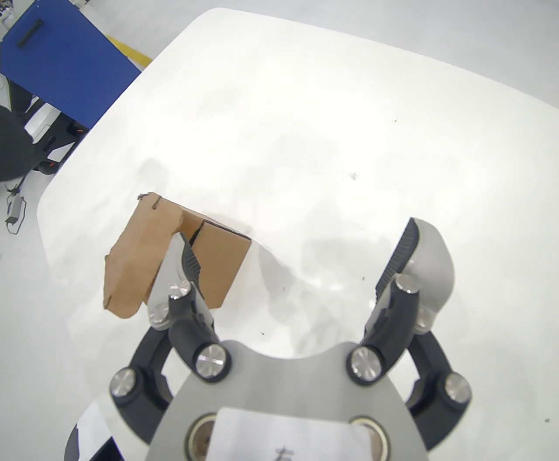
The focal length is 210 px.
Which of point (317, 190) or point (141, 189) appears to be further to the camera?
point (141, 189)

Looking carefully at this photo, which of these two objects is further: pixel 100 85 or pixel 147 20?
pixel 147 20

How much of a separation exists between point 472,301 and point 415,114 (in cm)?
19.5

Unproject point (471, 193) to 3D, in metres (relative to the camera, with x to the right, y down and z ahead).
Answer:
(0.172, -0.024, 0.190)

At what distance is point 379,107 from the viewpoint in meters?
0.245

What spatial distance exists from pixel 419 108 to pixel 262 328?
28.9 cm

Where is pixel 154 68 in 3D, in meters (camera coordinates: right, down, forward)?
(-0.284, -0.327, 0.429)

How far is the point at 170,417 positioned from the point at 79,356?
0.360 metres

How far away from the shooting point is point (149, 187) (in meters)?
0.315

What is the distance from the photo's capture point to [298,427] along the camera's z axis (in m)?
0.044

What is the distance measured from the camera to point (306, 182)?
241mm

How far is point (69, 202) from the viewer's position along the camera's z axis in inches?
14.62

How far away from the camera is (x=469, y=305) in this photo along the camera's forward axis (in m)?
0.166

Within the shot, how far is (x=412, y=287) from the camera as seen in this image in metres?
0.074

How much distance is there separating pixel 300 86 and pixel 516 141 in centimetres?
25.1

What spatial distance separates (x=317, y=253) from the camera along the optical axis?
0.213 meters

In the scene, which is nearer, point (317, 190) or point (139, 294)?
point (139, 294)

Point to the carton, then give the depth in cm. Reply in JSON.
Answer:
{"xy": [217, 266], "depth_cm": 19.9}
